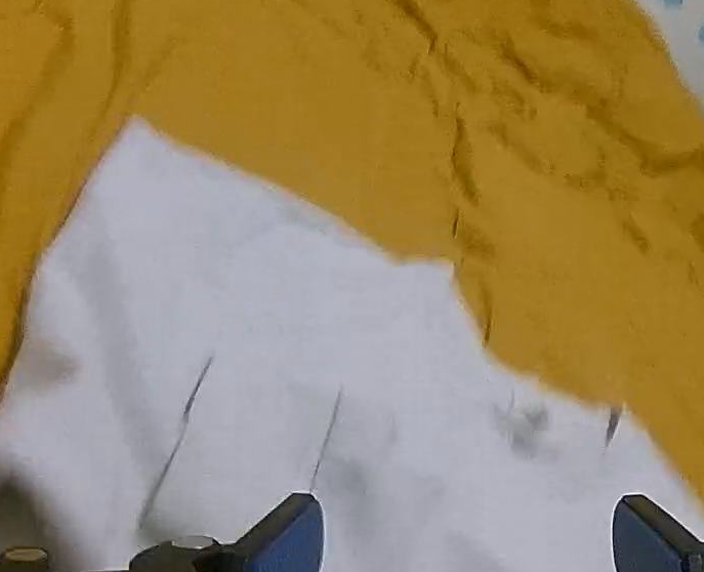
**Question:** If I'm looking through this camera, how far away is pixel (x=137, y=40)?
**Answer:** The camera's distance to pixel (x=137, y=40) comes out to 41.9 cm.

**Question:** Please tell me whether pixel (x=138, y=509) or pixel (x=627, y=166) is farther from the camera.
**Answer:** Seen from the camera, of pixel (x=138, y=509) and pixel (x=627, y=166) the further one is pixel (x=627, y=166).

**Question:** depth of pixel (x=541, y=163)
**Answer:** Pixel (x=541, y=163) sits 84.1 cm from the camera.

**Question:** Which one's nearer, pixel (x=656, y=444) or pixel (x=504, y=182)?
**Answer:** In the comparison between pixel (x=656, y=444) and pixel (x=504, y=182), the closer to the camera is pixel (x=656, y=444).

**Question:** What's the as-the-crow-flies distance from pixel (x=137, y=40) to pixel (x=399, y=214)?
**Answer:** Straight-line distance, pixel (x=137, y=40) to pixel (x=399, y=214): 20.7 cm.

